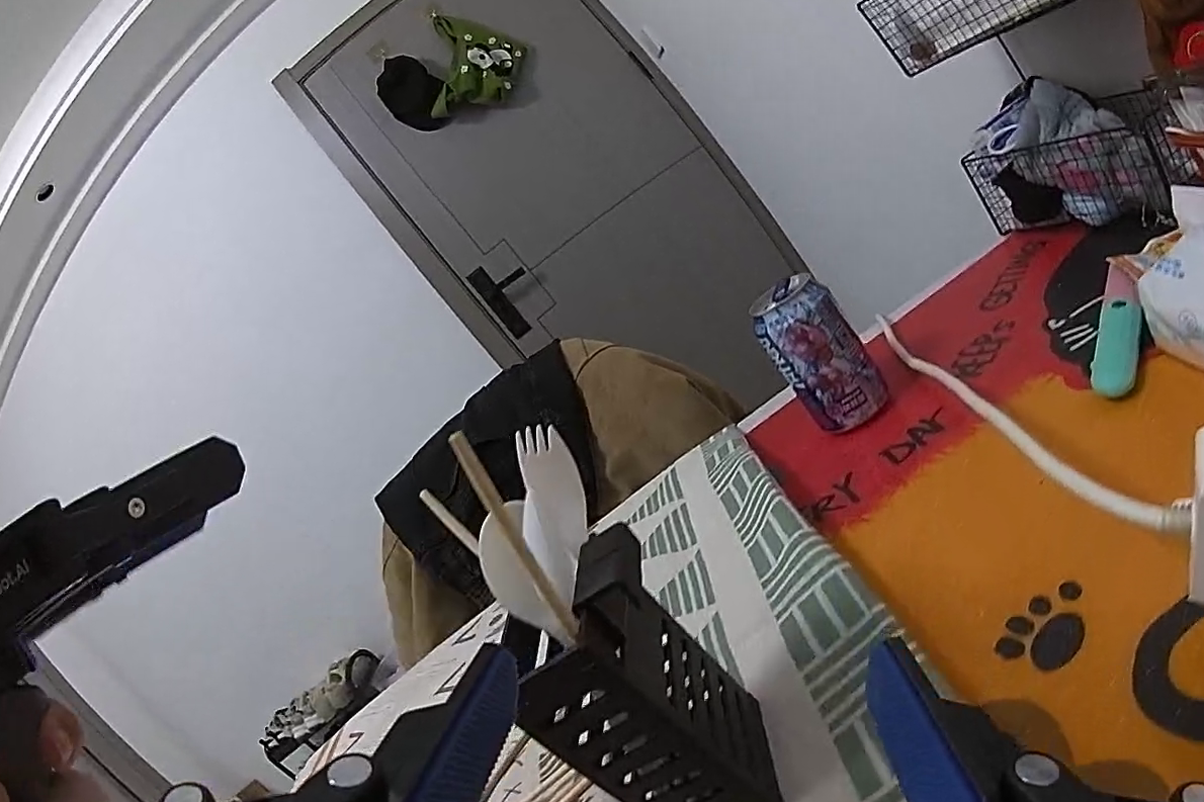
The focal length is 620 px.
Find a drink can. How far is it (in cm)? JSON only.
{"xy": [801, 328], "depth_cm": 41.6}
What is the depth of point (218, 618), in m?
1.778
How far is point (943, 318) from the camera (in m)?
0.505
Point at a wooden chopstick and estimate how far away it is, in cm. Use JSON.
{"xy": [572, 633], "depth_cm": 19.4}
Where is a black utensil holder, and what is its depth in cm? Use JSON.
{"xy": [633, 707], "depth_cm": 20.0}
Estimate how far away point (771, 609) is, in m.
0.336
